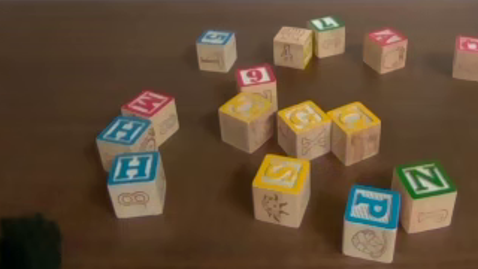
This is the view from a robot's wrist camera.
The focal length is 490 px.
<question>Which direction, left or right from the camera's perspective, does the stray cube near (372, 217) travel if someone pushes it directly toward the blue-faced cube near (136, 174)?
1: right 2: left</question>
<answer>2: left</answer>
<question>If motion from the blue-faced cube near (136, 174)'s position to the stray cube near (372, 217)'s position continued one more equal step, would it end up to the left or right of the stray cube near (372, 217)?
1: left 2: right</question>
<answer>2: right</answer>
